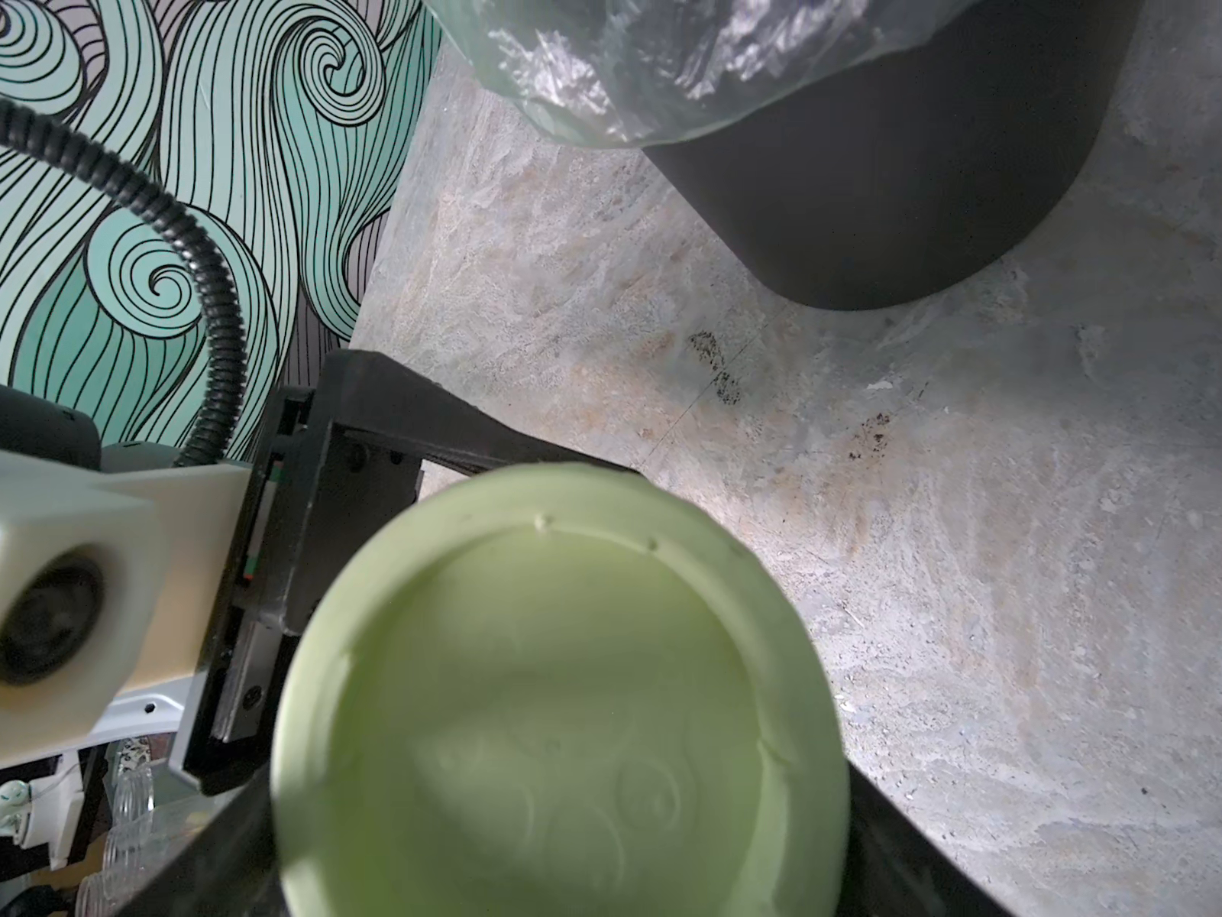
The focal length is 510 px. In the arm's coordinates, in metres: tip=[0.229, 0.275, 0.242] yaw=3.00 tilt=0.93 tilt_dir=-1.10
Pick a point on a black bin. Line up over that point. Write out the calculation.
Black bin: at (915, 199)
Going straight down, the gripper lands at: (553, 746)
Gap right in the image ≈ 0.070 m
Gap up in the image ≈ 0.169 m
Image right, in the arm's axes = (cos(yaw), sin(yaw)) = (cos(3.00), sin(3.00)) = (-0.990, 0.141)
Image up, in the arm's axes = (-sin(yaw), cos(yaw)) = (-0.141, -0.990)
Move = gap right × image right + gap up × image up = 0.070 × (-0.990, 0.141) + 0.169 × (-0.141, -0.990) = (-0.093, -0.157) m
Goal = tip + move = (0.229, 0.275) + (-0.093, -0.157) = (0.136, 0.118) m
Distance to move = √((-0.093)² + (-0.157)²) = 0.182 m
Lined up before the move (within 0.02 m)? 0.182 ≥ 0.02, so no
